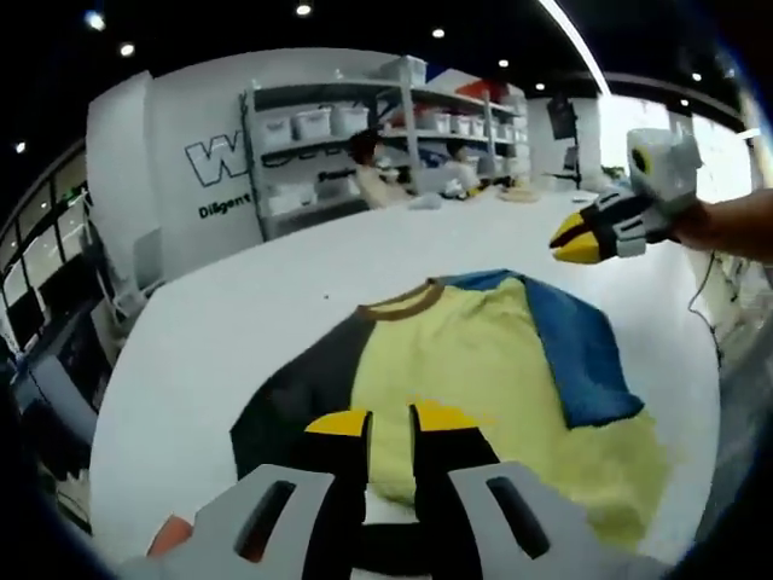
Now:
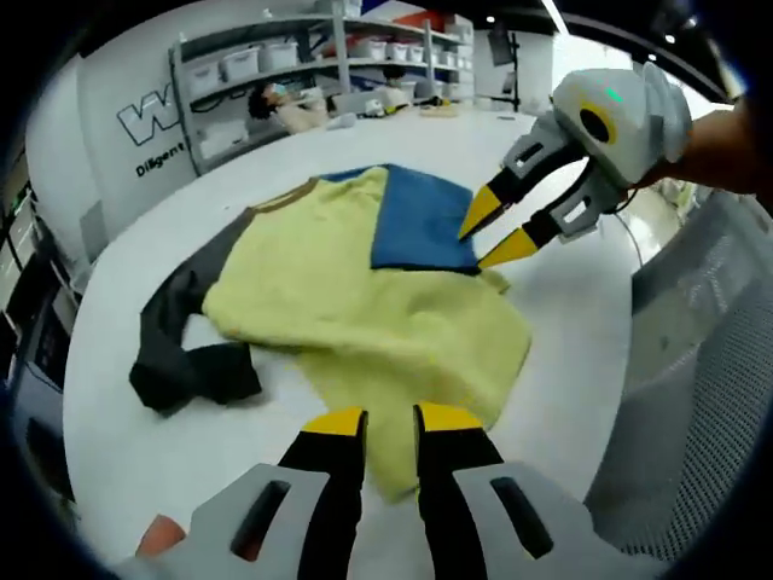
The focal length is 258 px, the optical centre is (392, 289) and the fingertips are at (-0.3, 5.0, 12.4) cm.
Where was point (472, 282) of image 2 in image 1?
[636, 424]
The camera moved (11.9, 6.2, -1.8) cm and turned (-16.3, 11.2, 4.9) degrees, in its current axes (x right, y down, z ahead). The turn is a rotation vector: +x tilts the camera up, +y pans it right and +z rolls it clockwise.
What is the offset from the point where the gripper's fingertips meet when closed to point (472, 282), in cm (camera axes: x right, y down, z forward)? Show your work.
Same point in image 1: (636, 424)
Lens distortion: too large to triangulate
Estimated depth: about 19.2 cm
Right of the camera: about 6.2 cm
Down from the camera: about -0.6 cm
Offset = (right, down, depth) - fingertips = (6.2, -0.6, 19.2) - (-0.3, 5.0, 12.4) = (6.5, -5.6, 6.8) cm
Would the fingertips close on that exact spot? no
